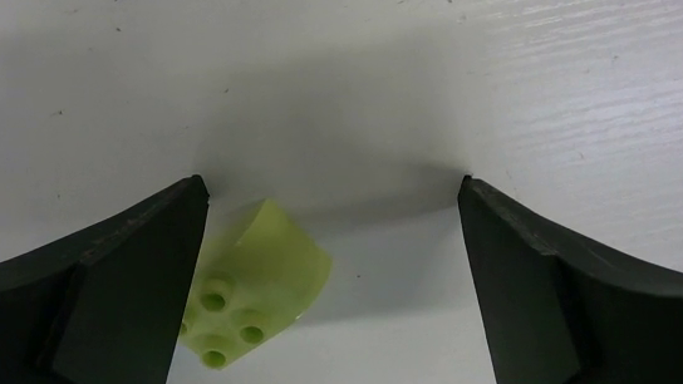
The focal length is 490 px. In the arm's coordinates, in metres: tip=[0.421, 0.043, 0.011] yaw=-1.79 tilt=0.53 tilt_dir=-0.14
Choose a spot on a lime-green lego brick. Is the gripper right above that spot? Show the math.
Lime-green lego brick: at (263, 272)
Where the gripper would land: (330, 188)
Gap right in the image: about -0.019 m
Gap up in the image: about -0.016 m
Image right, in the arm's axes = (cos(yaw), sin(yaw)) = (cos(-1.79), sin(-1.79)) = (-0.217, -0.976)
Image up, in the arm's axes = (-sin(yaw), cos(yaw)) = (0.976, -0.217)
Move = gap right * image right + gap up * image up = -0.019 * (-0.217, -0.976) + (-0.016) * (0.976, -0.217) = (-0.011, 0.022) m
New position = tip + move = (0.421, 0.043) + (-0.011, 0.022) = (0.410, 0.065) m
Distance to move = sqrt((-0.011)^2 + 0.022^2) = 0.025 m
Lined up (within 0.02 m)? 0.025 >= 0.02, so no
